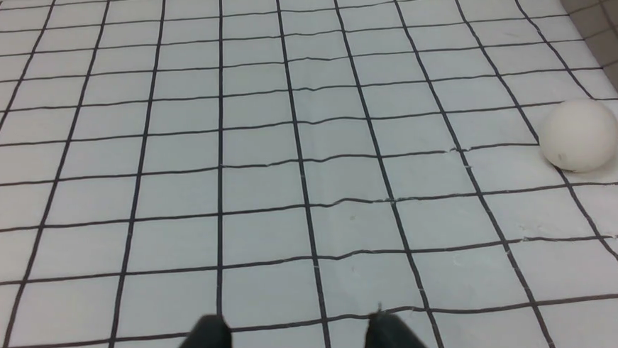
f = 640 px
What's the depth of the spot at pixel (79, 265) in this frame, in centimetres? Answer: 31.6 cm
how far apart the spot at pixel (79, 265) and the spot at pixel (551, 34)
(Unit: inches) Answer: 14.8 in
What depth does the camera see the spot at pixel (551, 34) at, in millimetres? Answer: 492 mm
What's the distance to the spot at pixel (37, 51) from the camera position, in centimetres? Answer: 48.9 cm
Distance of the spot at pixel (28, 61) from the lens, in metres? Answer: 0.478 m
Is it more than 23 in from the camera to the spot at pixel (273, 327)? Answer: no
